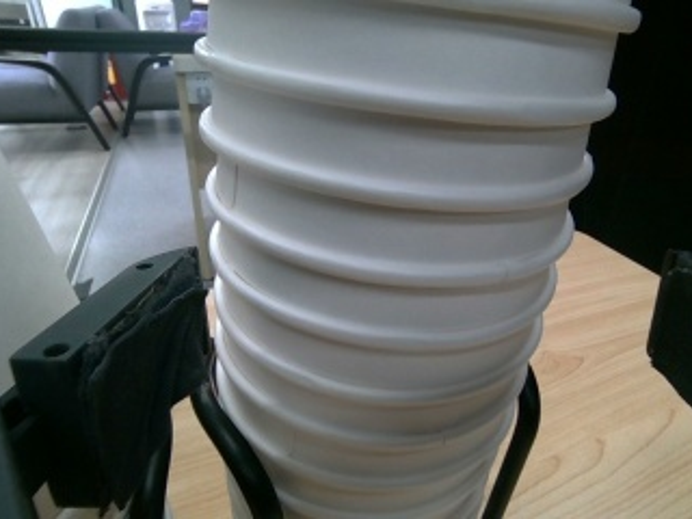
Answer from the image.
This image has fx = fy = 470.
Pixel column 494, row 236 lies at roughly 81 millimeters from the camera.
Seen from the camera, pixel column 148, row 323 lies at a depth of 76 millimeters.
Measured from the camera, pixel column 98, row 215 is 2156 millimeters away.
Pixel column 1, row 217 lies at roughly 81 millimeters from the camera.
